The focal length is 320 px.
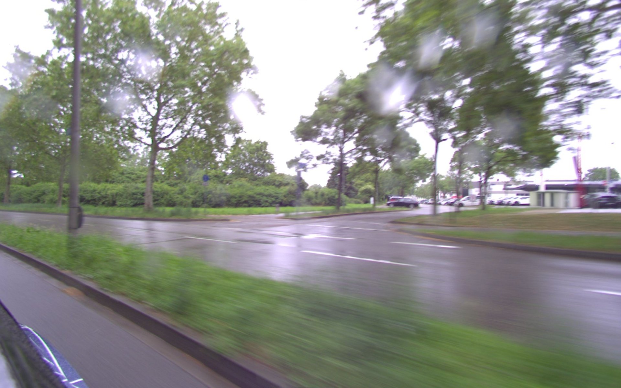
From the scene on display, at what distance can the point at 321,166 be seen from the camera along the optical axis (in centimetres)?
2837

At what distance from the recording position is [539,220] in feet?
46.6

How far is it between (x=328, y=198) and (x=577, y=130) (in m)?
32.2

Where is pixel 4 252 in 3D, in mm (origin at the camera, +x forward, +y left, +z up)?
(9181, 8574, -1645)

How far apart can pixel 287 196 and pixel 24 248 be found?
32.6m

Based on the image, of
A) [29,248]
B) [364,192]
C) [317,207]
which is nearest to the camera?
[29,248]

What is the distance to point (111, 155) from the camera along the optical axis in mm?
32620

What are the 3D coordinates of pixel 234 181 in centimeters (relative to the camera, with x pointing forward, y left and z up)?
(5285, 1161, 182)

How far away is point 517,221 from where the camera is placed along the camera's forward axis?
1446 centimetres

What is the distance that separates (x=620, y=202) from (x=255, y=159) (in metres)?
45.4

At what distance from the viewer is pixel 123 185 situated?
4920 cm

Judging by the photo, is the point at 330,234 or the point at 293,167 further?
the point at 293,167

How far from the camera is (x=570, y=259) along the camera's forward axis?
23.5ft

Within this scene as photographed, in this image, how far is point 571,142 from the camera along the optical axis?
1211 centimetres

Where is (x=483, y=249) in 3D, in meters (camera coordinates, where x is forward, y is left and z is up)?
(8.59, -4.72, -1.46)

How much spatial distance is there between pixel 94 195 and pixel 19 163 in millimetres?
9927

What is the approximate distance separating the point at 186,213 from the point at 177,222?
249 cm

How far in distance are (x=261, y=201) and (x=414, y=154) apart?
61.0 ft

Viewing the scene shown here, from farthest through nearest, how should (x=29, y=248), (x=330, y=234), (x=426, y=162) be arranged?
(x=426, y=162) > (x=330, y=234) > (x=29, y=248)

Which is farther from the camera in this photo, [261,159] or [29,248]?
[261,159]

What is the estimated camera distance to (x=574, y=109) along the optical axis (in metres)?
12.0

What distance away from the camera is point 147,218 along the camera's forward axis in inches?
827

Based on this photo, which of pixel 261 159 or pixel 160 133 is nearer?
pixel 160 133
